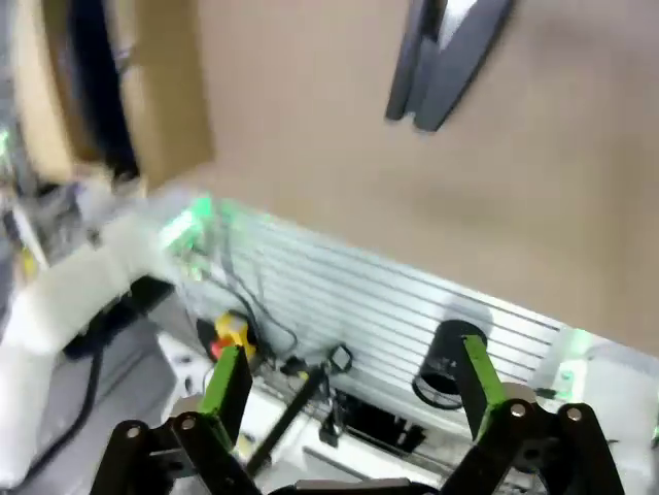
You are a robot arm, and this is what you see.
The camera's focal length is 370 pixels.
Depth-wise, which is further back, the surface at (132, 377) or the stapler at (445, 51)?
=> the surface at (132, 377)
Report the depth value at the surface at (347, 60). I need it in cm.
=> ~23.7 centimetres
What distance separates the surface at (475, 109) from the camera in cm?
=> ~21.2 centimetres
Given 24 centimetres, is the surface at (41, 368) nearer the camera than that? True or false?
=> false
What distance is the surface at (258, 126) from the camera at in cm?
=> ~31.0 centimetres
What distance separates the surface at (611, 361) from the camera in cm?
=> ~39.7 centimetres
